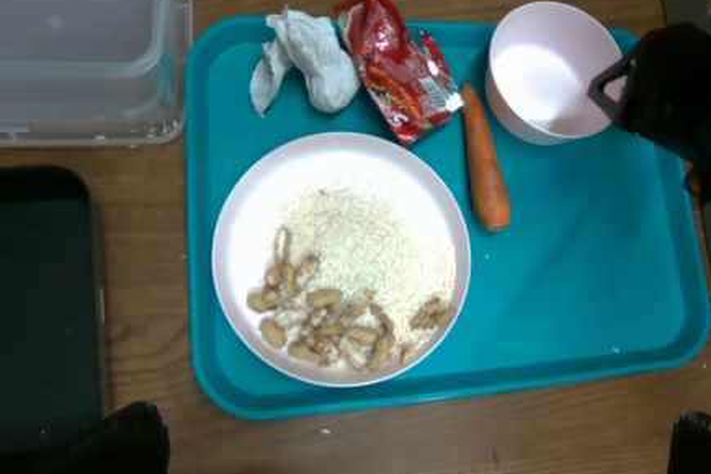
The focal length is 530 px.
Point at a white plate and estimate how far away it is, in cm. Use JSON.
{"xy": [337, 159], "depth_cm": 40.5}
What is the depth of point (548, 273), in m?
0.435
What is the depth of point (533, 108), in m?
0.459
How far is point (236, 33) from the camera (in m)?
0.409
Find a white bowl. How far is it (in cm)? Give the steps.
Pixel: (554, 48)
Edges: (539, 144), (563, 4)
Span in the image = sqrt((563 - 539)**2 + (144 - 4)**2) = 142 px
True span ~ 12.1 cm
Depth = focal length * true span / span in the image = 530 * 12.1 / 142 = 45.2 cm
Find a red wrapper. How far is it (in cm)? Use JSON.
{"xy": [402, 66], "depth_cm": 42.6}
